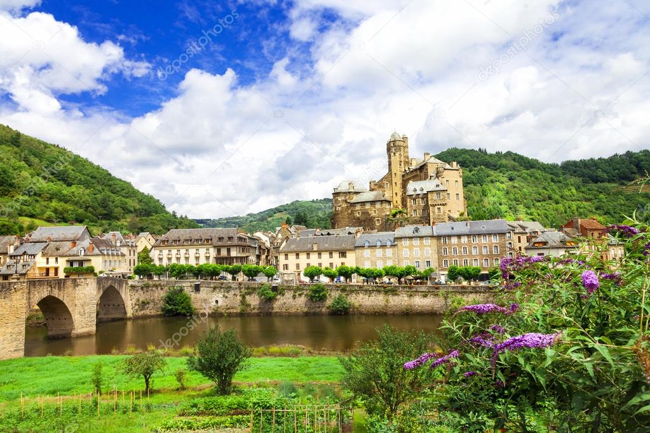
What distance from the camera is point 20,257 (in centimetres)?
5831

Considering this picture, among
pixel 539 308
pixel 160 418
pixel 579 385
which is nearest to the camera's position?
pixel 579 385

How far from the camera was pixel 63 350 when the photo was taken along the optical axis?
118ft

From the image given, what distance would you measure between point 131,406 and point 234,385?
17.4ft

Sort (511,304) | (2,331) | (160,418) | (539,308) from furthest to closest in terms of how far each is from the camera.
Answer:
(2,331) > (160,418) > (511,304) > (539,308)

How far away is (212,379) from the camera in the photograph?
20.0 m

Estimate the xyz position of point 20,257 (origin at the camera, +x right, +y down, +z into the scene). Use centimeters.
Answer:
(-4184, 562, 5828)

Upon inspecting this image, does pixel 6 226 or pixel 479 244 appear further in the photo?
pixel 6 226

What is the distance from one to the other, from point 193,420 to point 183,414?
1.22 metres

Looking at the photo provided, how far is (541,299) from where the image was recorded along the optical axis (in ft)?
24.7

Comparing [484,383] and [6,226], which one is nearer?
[484,383]

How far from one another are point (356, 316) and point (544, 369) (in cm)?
4767

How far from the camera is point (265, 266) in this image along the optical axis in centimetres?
6606

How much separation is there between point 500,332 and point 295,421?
10200 mm

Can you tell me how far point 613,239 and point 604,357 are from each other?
3.52m

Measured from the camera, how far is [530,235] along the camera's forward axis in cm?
6831

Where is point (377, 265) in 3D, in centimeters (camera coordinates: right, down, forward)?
(781, 729, 6288)

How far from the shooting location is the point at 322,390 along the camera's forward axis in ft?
66.5

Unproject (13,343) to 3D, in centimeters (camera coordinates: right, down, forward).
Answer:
(-2290, 935, 3119)

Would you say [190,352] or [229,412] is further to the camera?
[190,352]

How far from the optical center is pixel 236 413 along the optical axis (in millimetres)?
17188

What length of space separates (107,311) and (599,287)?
5851 cm

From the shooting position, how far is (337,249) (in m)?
64.8
